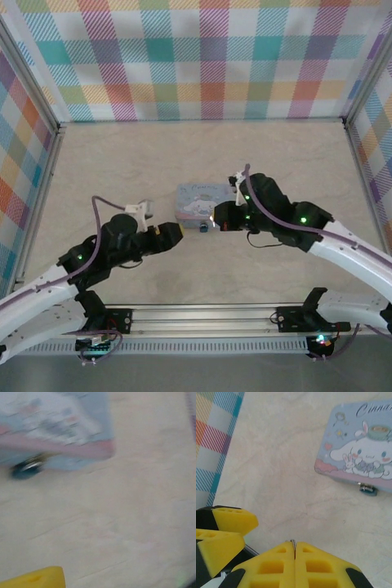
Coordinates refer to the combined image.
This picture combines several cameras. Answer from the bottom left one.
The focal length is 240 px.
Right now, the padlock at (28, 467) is 195 mm from the gripper tips.
